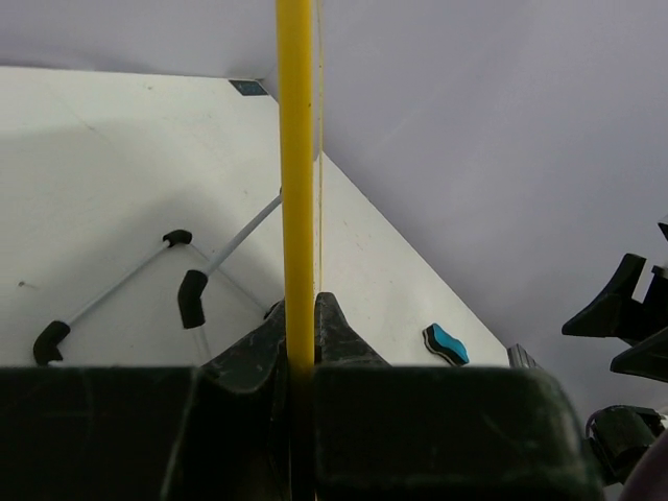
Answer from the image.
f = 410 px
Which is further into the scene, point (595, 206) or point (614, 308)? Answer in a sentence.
Point (595, 206) is the farther one.
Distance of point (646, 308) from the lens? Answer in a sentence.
The camera is 0.46 m from point (646, 308).
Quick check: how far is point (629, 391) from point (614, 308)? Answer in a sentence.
That's roughly 0.52 m.
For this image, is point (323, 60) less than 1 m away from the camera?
yes
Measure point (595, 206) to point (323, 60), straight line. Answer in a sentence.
They're about 0.55 m apart.
